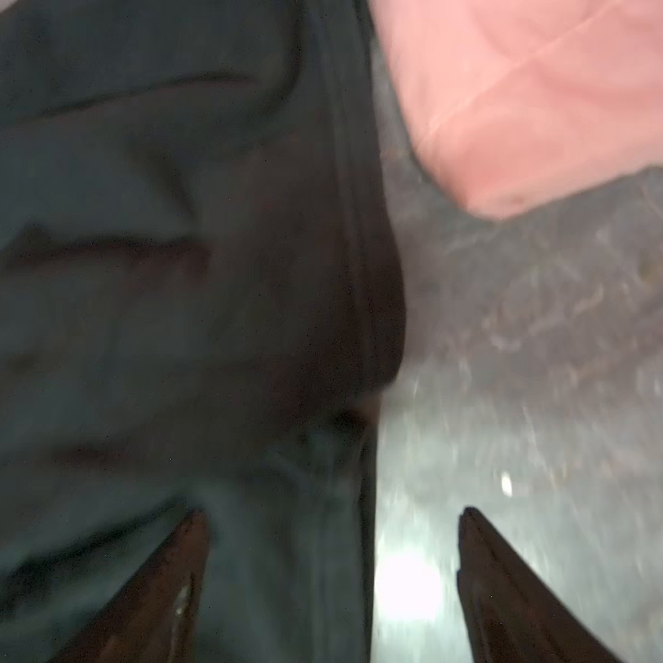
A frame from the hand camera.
Operator: Would the black shorts seen at <91, 288> be on the right or left hand side of a person looking over the camera's shoulder?
Robot: Left.
Operator: If the camera had to face away from the black shorts seen at <91, 288>, which way would it rotate, right or left?
Robot: Right.
Operator: Which image half, left or right, should the arm drop a lid in so it is on the other side from the part of the pink shorts seen at <608, 87>?
Robot: Left.
